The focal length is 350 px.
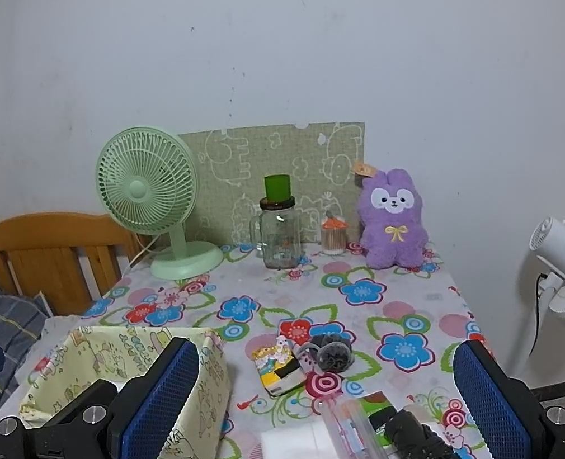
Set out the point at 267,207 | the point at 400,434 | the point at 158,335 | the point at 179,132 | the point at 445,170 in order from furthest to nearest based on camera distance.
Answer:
the point at 179,132
the point at 445,170
the point at 267,207
the point at 158,335
the point at 400,434

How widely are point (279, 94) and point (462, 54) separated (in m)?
0.432

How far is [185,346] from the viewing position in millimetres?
108

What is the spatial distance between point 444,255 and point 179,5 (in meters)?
0.912

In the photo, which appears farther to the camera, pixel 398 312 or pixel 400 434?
pixel 398 312

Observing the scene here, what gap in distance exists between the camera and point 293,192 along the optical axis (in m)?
0.807

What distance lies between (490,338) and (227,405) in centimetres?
85.0

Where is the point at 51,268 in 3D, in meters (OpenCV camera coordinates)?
(-0.778, 0.114, 0.959)

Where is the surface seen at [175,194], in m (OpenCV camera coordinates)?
(-0.200, -0.066, 0.621)

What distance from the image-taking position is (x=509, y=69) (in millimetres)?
619

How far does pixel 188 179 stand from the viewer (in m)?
0.619

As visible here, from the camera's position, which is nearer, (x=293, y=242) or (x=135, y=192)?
(x=135, y=192)

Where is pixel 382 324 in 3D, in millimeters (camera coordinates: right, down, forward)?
(152, 146, 497)

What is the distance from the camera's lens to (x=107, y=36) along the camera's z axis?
2.380 ft

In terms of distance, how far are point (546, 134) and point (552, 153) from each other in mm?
54

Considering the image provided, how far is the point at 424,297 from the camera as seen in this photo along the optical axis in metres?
0.554

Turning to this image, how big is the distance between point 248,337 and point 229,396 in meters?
0.121

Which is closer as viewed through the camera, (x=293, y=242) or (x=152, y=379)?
(x=152, y=379)

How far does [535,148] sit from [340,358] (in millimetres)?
715

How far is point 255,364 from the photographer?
0.445 meters

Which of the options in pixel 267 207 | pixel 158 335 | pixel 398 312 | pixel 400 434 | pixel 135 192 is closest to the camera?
pixel 400 434

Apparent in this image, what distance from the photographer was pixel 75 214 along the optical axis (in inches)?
34.75

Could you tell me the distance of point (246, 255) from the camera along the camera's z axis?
793 mm
